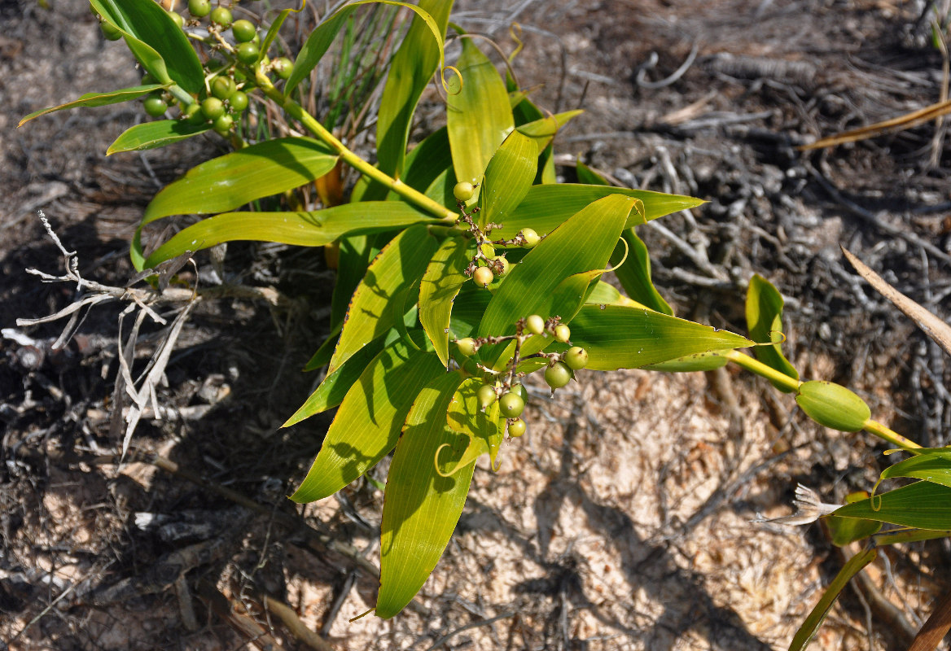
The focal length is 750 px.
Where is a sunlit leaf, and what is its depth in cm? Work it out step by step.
Location: (420, 496)
Edge pixels: (392, 616), (447, 374)
Span in the image = sqrt((447 - 392)**2 + (616 - 374)**2) = 248 px
Real span ~ 7.3 cm
Distance from the camera = focal length * real span / span in the image = 750 * 7.3 / 248 = 22.1 cm
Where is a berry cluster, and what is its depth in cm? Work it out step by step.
Location: (510, 375)
Edge pixels: (479, 403), (571, 331)
Span in the image = sqrt((571 - 479)**2 + (403 - 331)**2) = 117 px
Real span ~ 3.0 cm
Distance from the camera = focal length * real span / span in the image = 750 * 3.0 / 117 = 19.2 cm
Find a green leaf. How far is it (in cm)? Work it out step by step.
Location: (289, 227)
Edge pixels: (149, 255), (429, 216)
Span in the image = sqrt((429 - 149)**2 + (255 - 216)**2) = 283 px
Real span ~ 9.1 cm
Distance from the camera = focal length * real span / span in the image = 750 * 9.1 / 283 = 24.1 cm
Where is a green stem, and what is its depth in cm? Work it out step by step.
Location: (350, 155)
Edge pixels: (255, 75), (454, 220)
Span in the image = sqrt((454 - 255)**2 + (220 - 75)**2) = 246 px
Real span ~ 8.3 cm
Distance from the camera = focal length * real span / span in the image = 750 * 8.3 / 246 = 25.3 cm
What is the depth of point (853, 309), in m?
0.329
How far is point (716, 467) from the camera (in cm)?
32.8
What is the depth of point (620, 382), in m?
0.331
